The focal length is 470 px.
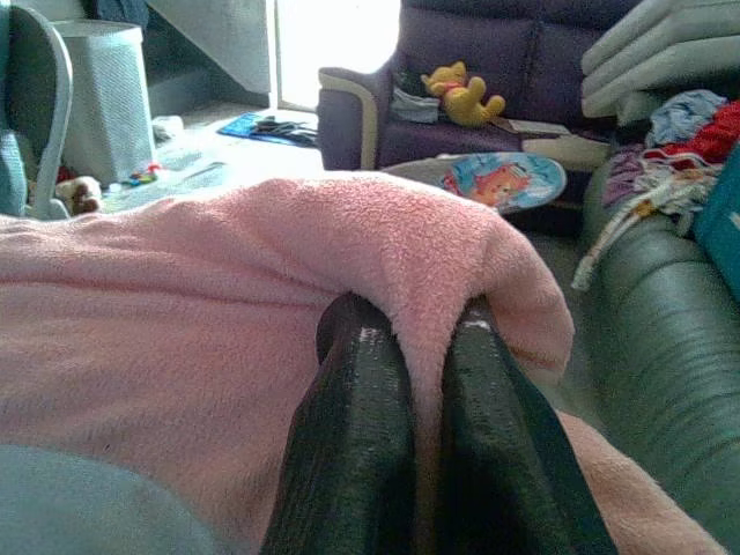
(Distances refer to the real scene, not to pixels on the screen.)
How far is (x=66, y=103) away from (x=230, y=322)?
76.8 centimetres

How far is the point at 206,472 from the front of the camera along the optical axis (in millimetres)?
87

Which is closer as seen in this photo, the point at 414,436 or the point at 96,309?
the point at 414,436

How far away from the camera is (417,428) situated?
0.065 meters

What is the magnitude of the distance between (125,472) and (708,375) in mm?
706

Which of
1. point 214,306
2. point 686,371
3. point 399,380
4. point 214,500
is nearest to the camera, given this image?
point 399,380

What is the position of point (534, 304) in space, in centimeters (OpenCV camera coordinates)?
(3.6, 0.7, 10.1)

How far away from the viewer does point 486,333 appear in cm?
6.9

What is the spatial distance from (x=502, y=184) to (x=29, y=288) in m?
1.302

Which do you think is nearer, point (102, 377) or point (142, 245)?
point (102, 377)

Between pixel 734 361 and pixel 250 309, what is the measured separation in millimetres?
699

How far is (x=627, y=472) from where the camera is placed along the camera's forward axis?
92 mm

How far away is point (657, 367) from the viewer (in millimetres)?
685

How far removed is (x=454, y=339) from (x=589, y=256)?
107.6 centimetres

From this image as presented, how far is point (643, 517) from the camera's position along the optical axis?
84 mm

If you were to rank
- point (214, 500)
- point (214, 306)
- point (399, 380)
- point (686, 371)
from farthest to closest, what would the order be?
point (686, 371), point (214, 306), point (214, 500), point (399, 380)

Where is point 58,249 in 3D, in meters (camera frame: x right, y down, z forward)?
(-0.083, -0.006, 0.125)

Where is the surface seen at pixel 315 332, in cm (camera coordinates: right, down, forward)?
(-1.2, 1.3, 10.4)

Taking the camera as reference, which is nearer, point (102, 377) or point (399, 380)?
point (399, 380)

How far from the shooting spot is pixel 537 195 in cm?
118.8

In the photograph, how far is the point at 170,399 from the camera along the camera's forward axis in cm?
9.7

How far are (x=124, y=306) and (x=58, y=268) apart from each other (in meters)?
0.023

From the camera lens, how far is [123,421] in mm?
94
